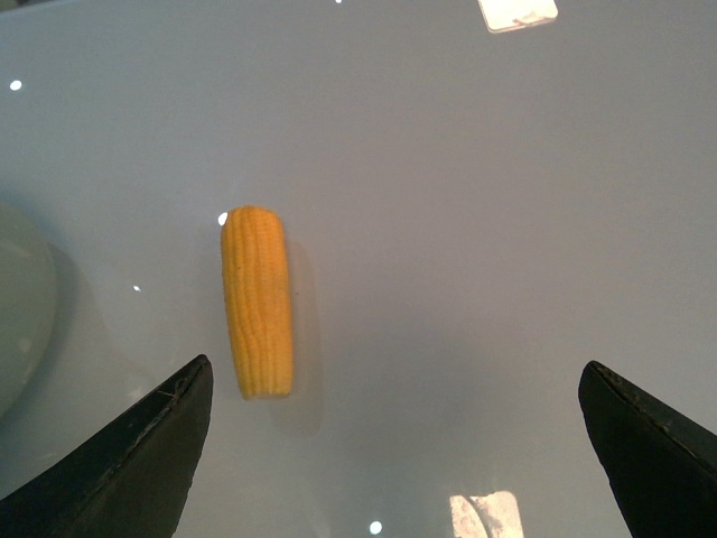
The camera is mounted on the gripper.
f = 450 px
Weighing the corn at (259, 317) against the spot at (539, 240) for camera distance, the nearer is the corn at (259, 317).
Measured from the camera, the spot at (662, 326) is 13.2 inches away.
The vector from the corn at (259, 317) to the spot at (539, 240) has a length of 9.3 inches.
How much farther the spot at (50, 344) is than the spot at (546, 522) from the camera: 3.6 inches.
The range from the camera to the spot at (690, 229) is 14.3 inches.
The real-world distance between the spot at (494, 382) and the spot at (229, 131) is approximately 13.8 inches.
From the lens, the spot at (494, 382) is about 13.2 inches away.
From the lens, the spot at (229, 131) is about 18.0 inches away.
